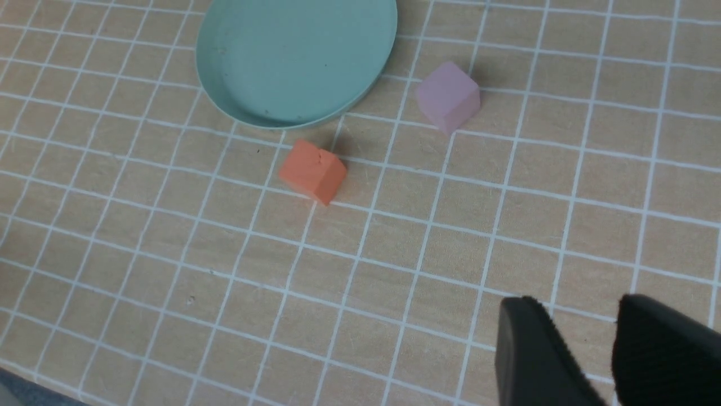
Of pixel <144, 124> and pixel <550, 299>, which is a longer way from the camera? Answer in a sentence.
It would be pixel <144, 124>.

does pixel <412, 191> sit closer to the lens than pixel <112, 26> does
yes

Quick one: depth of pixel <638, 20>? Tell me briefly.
Depth: 402mm.

